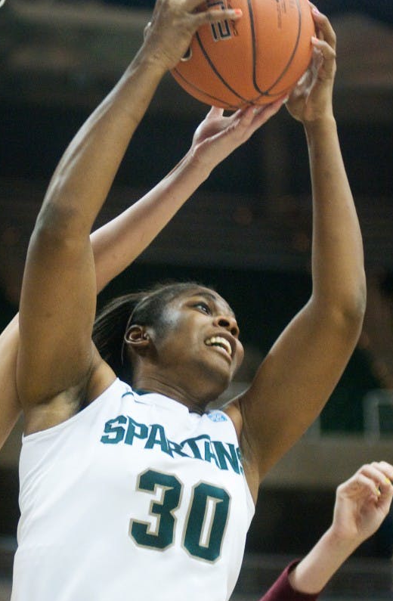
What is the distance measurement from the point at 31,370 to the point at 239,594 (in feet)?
77.8

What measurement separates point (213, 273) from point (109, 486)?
31.8 metres

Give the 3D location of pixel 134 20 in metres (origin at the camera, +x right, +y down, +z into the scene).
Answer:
(-0.90, -4.08, 29.47)

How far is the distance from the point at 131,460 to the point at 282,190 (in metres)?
31.2

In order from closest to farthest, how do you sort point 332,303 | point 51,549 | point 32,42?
point 51,549, point 332,303, point 32,42

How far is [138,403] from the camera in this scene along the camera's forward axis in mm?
4913

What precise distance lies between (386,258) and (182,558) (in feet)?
104

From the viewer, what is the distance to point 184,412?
16.4ft

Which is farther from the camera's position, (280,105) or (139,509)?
(280,105)

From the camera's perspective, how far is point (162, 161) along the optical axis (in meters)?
35.4

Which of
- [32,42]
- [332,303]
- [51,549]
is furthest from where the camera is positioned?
[32,42]

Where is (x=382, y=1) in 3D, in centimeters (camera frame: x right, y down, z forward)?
(207, -332, 2252)

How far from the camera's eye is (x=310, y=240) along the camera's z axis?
35301mm

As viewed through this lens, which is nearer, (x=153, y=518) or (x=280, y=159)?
(x=153, y=518)

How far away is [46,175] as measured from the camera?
35703mm

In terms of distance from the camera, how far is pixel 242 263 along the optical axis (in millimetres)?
36384

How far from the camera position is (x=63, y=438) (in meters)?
4.67

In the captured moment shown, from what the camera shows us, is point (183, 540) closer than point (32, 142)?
Yes

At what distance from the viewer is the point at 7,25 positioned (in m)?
28.6

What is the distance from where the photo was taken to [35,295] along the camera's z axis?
4540 mm

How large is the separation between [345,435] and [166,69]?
25.3m

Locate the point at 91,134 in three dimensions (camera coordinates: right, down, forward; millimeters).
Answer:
(-242, -380, 4651)

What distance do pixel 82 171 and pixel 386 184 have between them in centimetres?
3207
